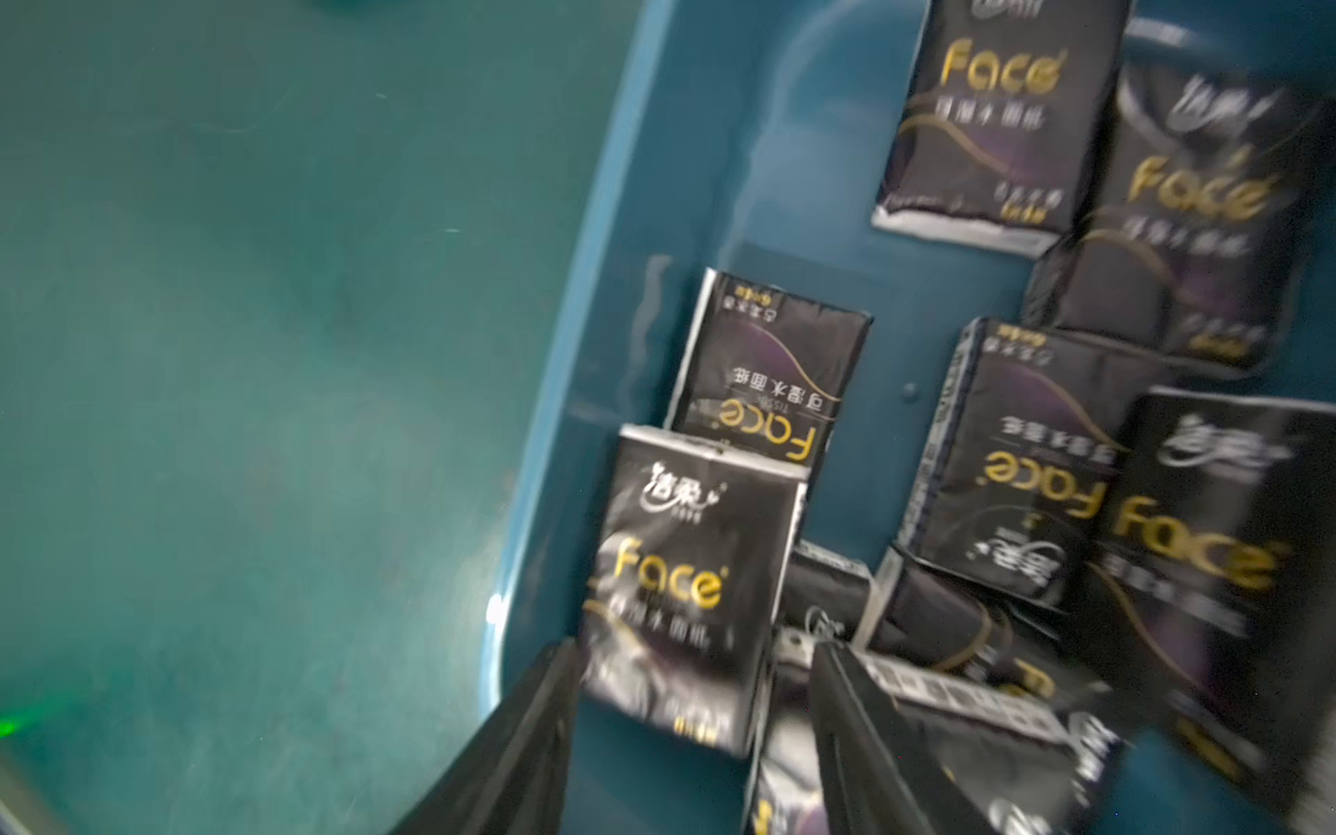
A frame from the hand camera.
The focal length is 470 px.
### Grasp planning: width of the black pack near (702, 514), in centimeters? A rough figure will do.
4

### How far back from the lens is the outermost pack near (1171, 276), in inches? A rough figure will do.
4

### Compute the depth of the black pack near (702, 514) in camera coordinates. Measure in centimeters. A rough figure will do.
11

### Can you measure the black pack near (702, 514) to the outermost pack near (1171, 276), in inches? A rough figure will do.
5

